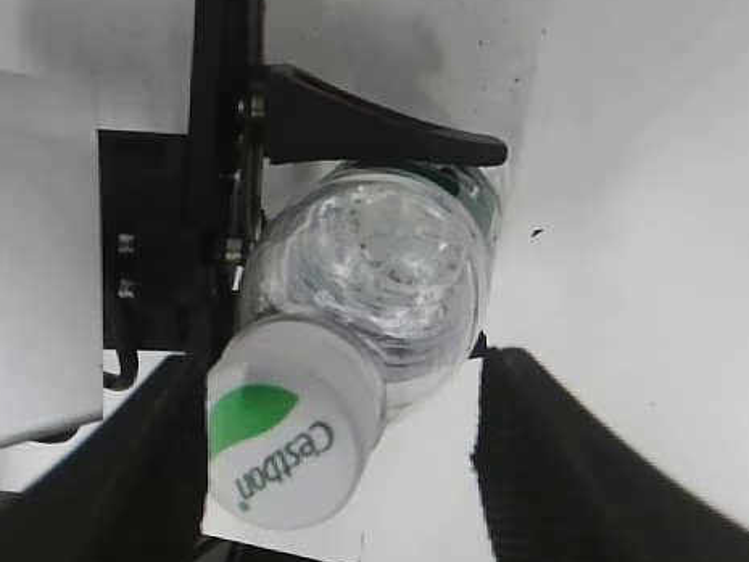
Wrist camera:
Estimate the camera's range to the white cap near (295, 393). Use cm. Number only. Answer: 12.5
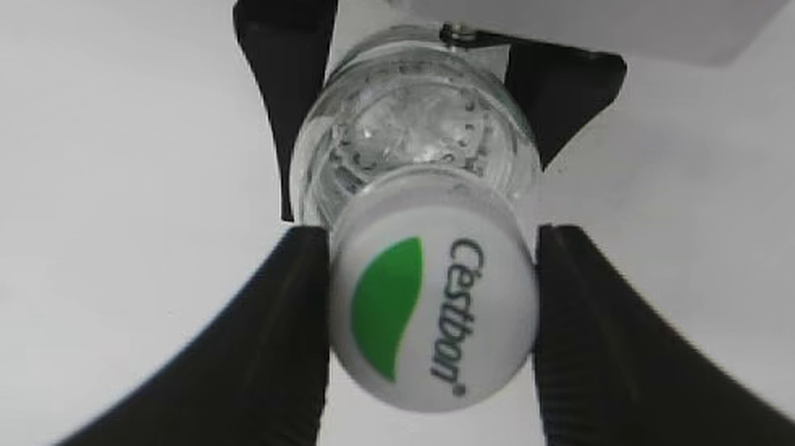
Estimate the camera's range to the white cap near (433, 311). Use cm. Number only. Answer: 10.9
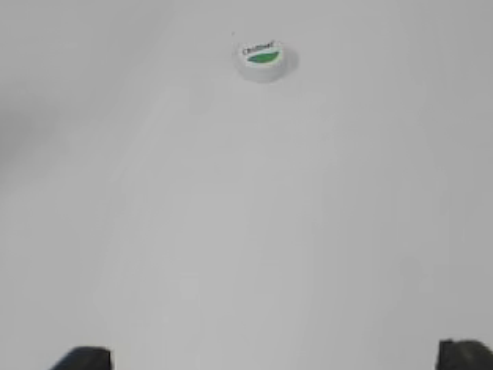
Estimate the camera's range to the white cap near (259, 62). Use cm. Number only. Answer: 47.7
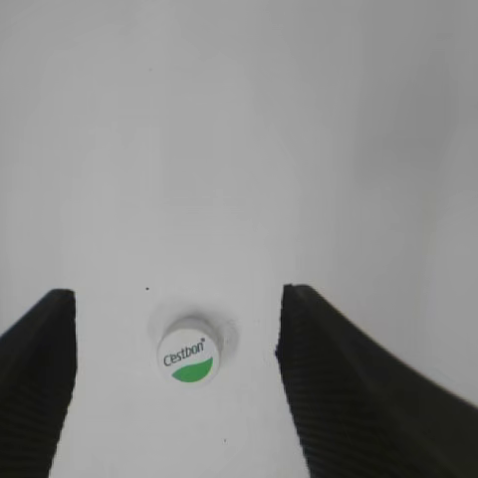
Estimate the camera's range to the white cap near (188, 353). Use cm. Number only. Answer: 23.5
